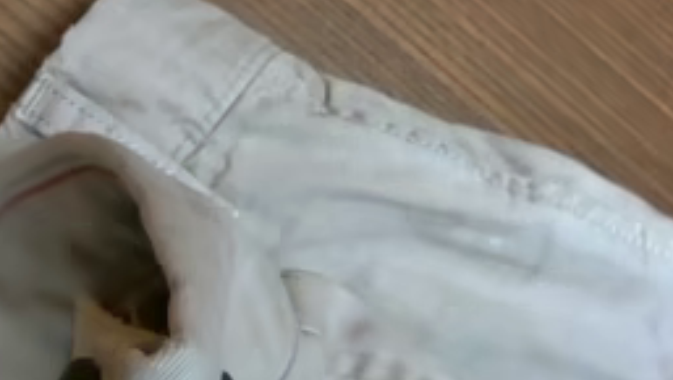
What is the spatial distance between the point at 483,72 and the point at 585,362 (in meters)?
0.09

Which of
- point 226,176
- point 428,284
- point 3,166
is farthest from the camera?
point 428,284

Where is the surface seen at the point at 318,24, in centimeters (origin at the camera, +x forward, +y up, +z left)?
(23.8, 4.6, 0.5)

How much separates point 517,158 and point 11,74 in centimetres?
14.4

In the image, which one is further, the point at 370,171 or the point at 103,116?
the point at 370,171

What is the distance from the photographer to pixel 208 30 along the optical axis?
0.22 m

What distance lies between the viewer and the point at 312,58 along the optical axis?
23.6cm

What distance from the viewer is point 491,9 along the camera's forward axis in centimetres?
26.5

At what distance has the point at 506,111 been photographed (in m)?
0.26

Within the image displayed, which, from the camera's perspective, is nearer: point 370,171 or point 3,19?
point 3,19

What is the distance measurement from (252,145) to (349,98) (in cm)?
3.2

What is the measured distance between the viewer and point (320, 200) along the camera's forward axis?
232mm

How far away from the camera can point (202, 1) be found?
0.730 feet

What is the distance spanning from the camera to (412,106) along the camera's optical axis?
0.818 ft

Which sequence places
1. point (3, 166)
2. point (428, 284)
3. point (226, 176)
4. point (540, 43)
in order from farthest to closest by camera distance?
1. point (540, 43)
2. point (428, 284)
3. point (226, 176)
4. point (3, 166)

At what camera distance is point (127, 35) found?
0.21 m

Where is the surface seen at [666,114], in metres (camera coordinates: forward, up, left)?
(0.291, 0.025, -0.101)

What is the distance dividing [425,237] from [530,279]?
3.4 cm

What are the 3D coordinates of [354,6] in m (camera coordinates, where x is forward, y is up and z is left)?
(0.244, 0.052, -0.005)

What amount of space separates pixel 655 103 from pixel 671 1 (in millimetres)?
36

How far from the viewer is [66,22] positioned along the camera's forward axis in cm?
20.6

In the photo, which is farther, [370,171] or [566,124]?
[566,124]

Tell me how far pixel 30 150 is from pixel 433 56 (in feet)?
0.40
